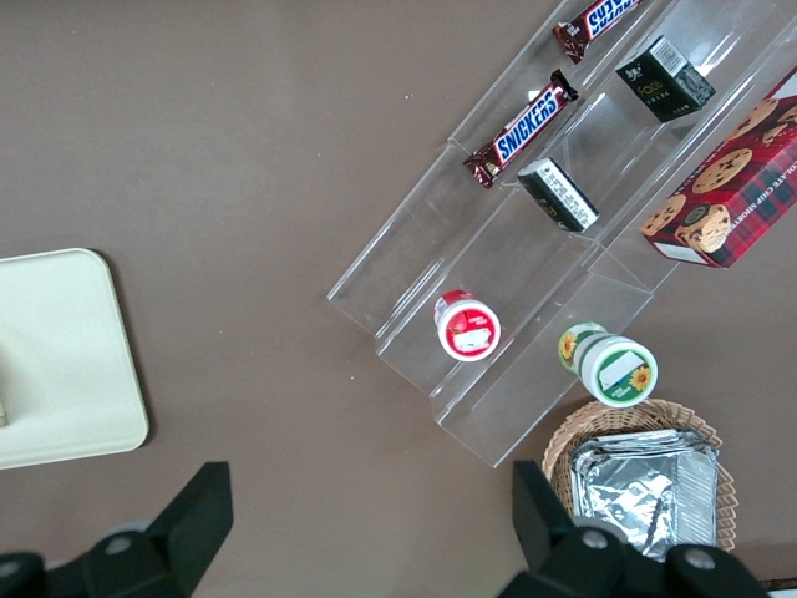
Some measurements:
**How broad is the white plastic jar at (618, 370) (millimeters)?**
51

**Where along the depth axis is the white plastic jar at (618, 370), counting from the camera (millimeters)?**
375

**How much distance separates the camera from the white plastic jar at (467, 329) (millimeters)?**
398

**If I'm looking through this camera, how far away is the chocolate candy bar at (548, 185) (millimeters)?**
421

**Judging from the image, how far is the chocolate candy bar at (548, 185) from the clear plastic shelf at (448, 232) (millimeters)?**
191

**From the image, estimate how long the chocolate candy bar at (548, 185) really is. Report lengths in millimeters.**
76

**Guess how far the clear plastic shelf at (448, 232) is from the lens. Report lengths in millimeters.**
598

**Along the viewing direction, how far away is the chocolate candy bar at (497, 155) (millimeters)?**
503

